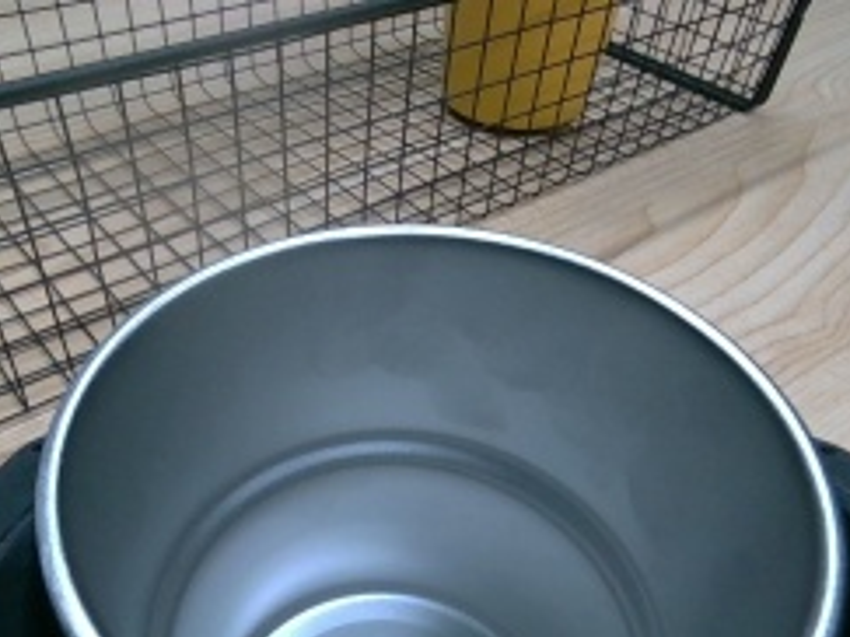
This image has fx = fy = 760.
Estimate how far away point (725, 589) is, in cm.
7.9
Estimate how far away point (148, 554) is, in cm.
8.9
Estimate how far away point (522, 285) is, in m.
0.094
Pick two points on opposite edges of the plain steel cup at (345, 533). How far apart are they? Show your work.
Physical span ≈ 6.8 cm
Opposite edges: (40, 533), (837, 533)
Span in pixels = 837 - 40 = 797 px
